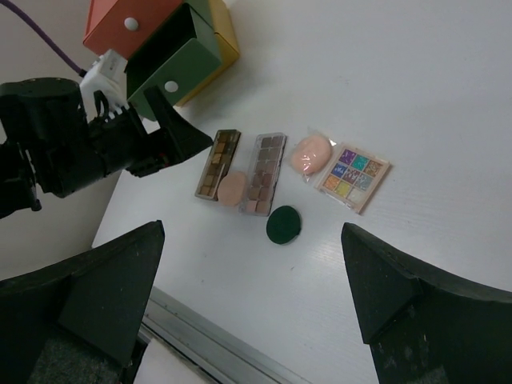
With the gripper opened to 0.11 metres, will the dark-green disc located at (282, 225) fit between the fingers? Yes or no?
Yes.
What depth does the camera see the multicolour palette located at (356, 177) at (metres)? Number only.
0.380
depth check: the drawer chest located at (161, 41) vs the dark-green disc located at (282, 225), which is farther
drawer chest
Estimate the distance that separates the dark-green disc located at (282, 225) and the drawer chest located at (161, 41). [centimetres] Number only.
41.2
